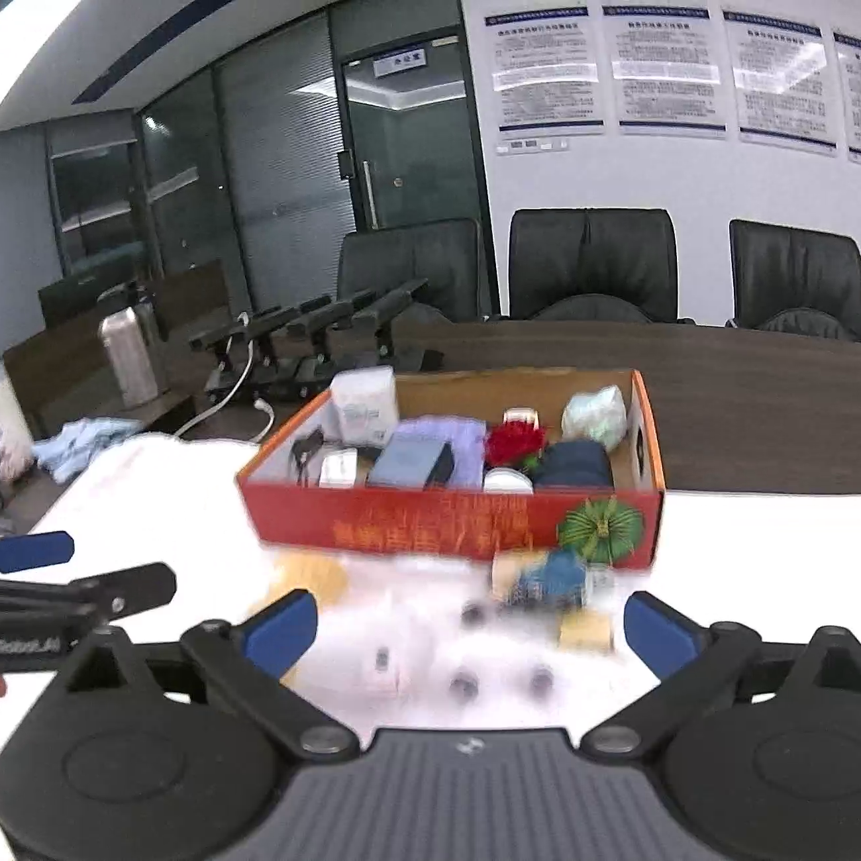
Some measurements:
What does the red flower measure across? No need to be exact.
About 5 centimetres.
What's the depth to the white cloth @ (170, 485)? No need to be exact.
Close to 50 centimetres.
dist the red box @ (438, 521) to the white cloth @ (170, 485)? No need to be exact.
I'd say 38 centimetres.
